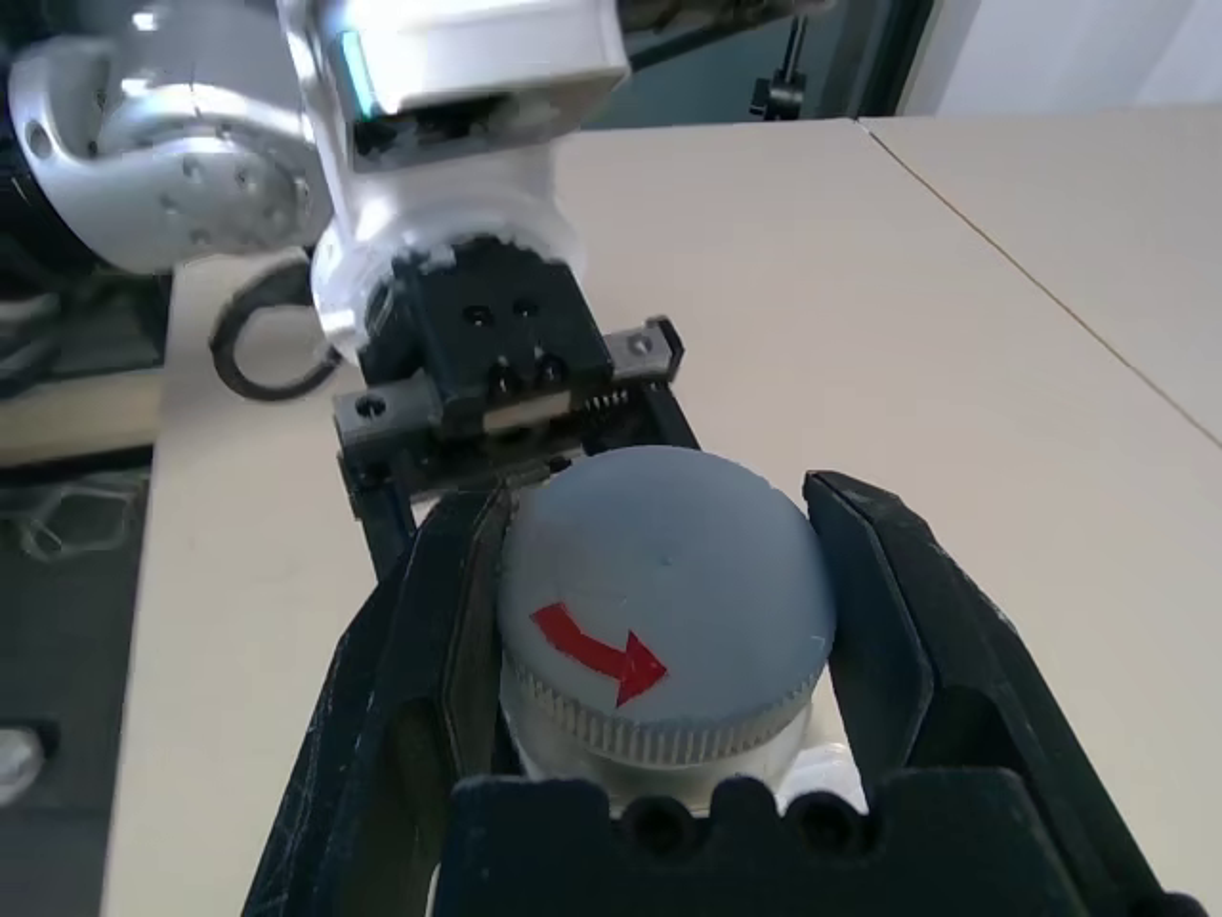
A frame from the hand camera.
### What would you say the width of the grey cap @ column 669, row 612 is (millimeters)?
48 millimeters.

